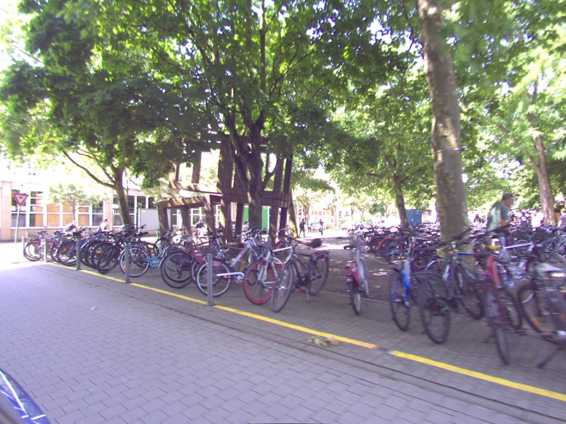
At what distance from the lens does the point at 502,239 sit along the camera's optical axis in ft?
22.5

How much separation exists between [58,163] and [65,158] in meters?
0.47

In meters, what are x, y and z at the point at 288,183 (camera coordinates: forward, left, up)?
(14.83, -0.26, 1.16)

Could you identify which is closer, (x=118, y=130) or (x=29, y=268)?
(x=118, y=130)

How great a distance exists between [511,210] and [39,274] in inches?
435

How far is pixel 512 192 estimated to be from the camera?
680cm

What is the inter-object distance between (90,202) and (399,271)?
2695 cm

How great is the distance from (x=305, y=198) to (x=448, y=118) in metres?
29.0

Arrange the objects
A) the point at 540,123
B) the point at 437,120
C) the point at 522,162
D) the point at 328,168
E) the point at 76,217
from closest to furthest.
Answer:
the point at 437,120, the point at 328,168, the point at 522,162, the point at 540,123, the point at 76,217

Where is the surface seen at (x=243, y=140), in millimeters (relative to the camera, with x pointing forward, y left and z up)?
(11106, 1244, 2199)

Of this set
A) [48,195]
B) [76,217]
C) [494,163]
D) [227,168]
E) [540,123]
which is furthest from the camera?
[494,163]

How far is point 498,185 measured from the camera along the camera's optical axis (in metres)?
40.7

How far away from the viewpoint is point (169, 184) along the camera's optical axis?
13713 mm

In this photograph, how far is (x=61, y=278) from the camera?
336 inches

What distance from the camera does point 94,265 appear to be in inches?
404

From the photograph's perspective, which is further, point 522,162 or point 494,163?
point 494,163

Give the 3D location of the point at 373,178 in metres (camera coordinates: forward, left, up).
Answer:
(35.47, -9.16, 3.31)

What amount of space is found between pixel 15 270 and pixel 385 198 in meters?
42.0

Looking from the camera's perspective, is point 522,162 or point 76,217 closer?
point 522,162

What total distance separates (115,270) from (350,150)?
888 centimetres

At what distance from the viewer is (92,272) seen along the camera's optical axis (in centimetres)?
916

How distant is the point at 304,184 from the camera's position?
913 inches

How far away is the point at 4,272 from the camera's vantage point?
9869 mm
